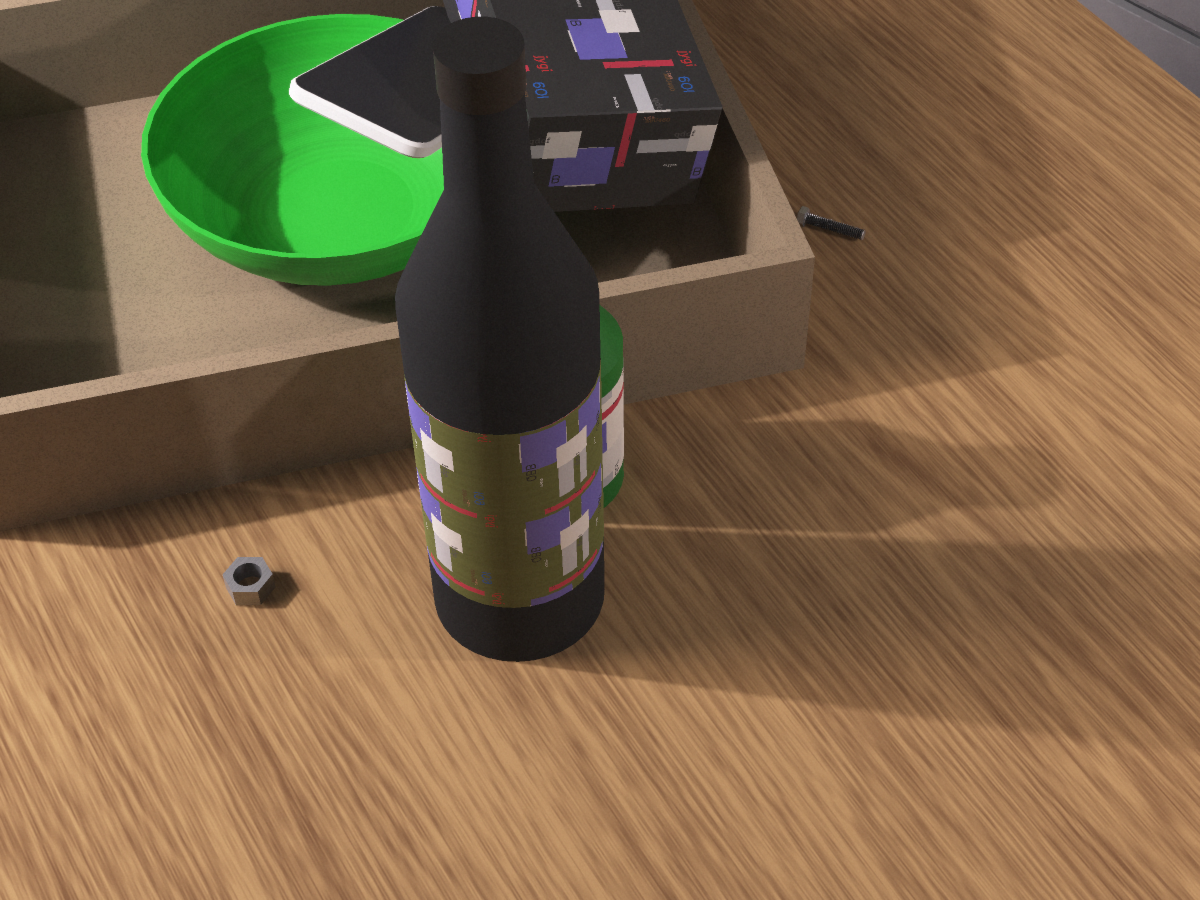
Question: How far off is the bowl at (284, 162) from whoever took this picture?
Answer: Roughly 1.035m

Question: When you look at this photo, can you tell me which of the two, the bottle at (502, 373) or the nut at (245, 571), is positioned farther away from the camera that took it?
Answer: The nut

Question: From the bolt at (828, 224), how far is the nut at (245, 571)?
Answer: Roughly 0.354m

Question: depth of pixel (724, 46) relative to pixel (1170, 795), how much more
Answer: Roughly 0.320m

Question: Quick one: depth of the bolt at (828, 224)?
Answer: Roughly 1.002m

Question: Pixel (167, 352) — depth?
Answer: Roughly 0.953m

